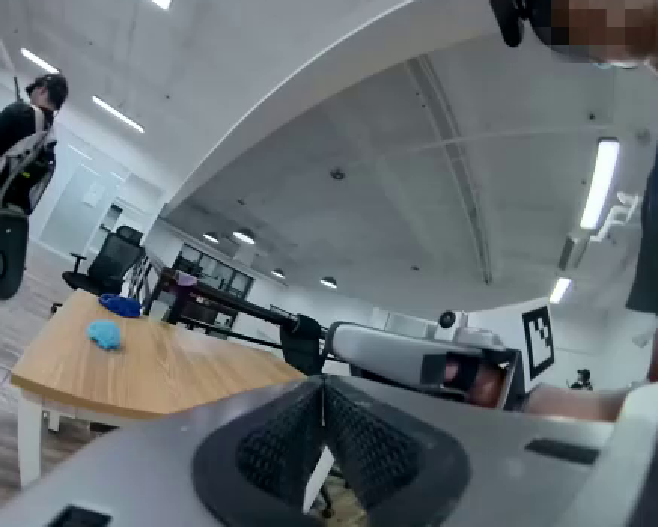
Q: Would you say the spot at pixel x=425, y=157 lies more than 4.3 m from where the camera is? (Y/N)
A: N
Q: Looking at this photo, what's the depth of the spot at pixel x=187, y=383? Answer in meters.
A: Its depth is about 0.54 m.
Q: From where this photo was taken, how far away is the spot at pixel x=127, y=134? Answer in meters.
A: It's roughly 3.90 m from the lens.
